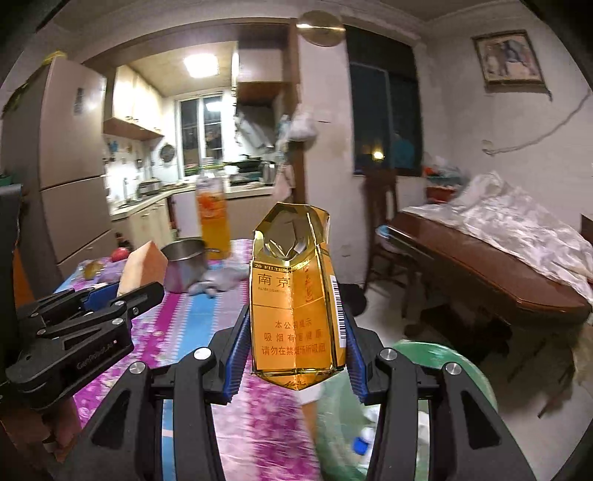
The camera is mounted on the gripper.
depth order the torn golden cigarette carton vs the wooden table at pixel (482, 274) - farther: the wooden table
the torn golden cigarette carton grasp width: 4.4cm
